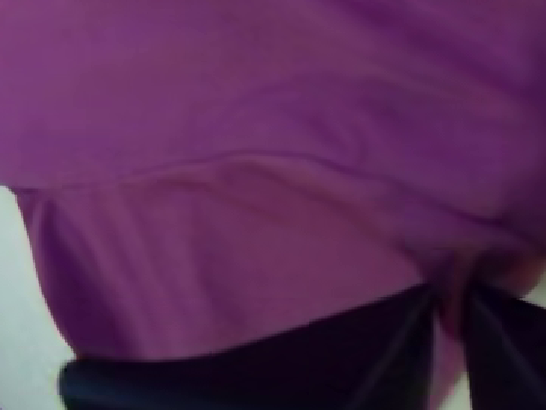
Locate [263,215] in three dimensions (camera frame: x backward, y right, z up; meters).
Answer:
(-0.133, -0.002, -0.003)

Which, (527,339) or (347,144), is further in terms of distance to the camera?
(347,144)

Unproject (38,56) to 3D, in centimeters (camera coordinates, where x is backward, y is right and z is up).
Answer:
(-17.1, -8.9, 4.9)

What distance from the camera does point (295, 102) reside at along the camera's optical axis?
0.117 m

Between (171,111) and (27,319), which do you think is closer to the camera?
(171,111)

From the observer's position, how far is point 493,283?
0.337ft

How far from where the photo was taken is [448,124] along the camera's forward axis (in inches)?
3.91

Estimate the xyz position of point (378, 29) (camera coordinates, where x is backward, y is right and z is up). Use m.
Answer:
(-0.101, 0.021, 0.036)

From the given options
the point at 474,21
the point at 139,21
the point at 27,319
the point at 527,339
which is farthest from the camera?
the point at 27,319

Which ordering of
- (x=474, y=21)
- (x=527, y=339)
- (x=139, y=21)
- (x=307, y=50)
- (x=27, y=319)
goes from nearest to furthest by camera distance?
(x=527, y=339)
(x=474, y=21)
(x=307, y=50)
(x=139, y=21)
(x=27, y=319)

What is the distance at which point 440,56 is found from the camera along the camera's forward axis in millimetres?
96

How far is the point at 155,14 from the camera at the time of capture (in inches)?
5.26

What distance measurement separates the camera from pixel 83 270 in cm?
19.0

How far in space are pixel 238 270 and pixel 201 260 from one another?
0.042 ft

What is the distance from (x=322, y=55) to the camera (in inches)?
4.34

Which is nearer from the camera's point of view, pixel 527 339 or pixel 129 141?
pixel 527 339

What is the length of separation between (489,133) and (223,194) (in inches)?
2.79

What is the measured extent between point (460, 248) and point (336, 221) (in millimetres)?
31

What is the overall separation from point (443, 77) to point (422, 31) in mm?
11

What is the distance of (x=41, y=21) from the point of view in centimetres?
16.5

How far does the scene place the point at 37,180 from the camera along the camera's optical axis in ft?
0.611

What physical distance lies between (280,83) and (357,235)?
3.9 cm

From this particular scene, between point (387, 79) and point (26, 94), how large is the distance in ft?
0.469
